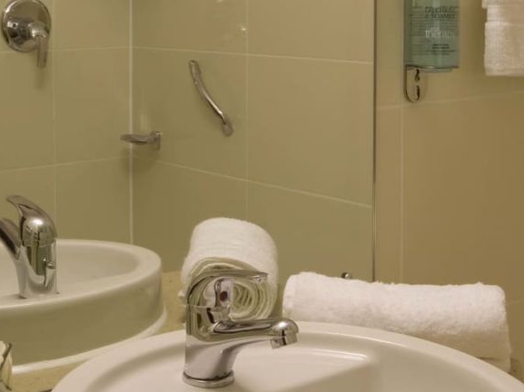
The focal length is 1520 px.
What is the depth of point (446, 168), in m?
2.14
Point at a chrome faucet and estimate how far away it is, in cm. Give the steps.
Location: (222, 329)
Edges: (202, 387), (246, 270)
Size in pixels = sqrt((246 - 202)^2 + (387 - 270)^2) = 125 px
Real size ≈ 13.8 cm
Depth = focal length * real size / size in pixels = 1520 * 13.8 / 125 = 167.8 cm
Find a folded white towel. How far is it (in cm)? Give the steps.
Location: (409, 310)
Edges: (285, 290), (507, 327)
Size in pixels = sqrt((507 - 285)^2 + (327 - 290)^2) = 225 px
Real size ≈ 26.8 cm
Depth = focal length * real size / size in pixels = 1520 * 26.8 / 225 = 181.0 cm
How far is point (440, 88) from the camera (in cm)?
211.2
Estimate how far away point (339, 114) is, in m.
2.06
